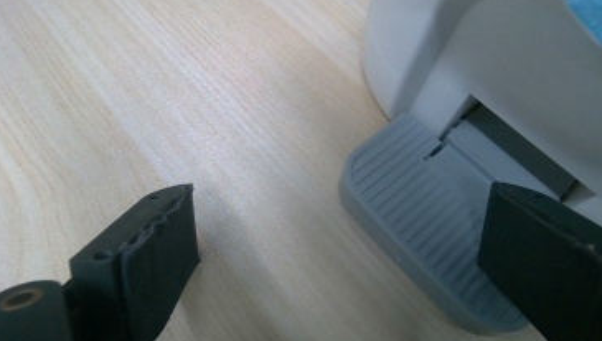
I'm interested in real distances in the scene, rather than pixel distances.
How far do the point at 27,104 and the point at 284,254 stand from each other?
0.349 ft

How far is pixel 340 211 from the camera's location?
12.3 cm

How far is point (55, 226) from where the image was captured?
11.0 centimetres

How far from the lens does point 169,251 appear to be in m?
0.076

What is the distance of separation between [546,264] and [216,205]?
0.091 meters

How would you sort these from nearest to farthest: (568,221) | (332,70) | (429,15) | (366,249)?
(568,221), (429,15), (366,249), (332,70)

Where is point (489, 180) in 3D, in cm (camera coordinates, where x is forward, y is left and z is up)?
(11.8, -6.3, -0.3)

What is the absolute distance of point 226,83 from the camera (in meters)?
0.143

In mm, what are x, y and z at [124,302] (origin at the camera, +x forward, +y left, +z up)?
(61, 30, -23)

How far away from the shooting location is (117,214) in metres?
0.113

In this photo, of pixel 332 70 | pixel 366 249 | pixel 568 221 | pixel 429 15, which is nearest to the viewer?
pixel 568 221

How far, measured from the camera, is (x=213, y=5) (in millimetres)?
163

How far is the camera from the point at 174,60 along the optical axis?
14.5 centimetres

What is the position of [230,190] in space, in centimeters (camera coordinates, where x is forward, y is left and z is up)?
(12.2, 2.4, -0.7)

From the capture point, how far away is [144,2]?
15.9 centimetres

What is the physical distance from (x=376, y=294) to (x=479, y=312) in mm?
29

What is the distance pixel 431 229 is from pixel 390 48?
0.060m

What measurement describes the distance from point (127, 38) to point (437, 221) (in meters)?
0.139

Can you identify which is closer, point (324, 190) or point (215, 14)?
point (324, 190)

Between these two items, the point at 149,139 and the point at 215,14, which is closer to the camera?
the point at 149,139

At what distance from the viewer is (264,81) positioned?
0.145 metres

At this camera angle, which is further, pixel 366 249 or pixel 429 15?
pixel 366 249
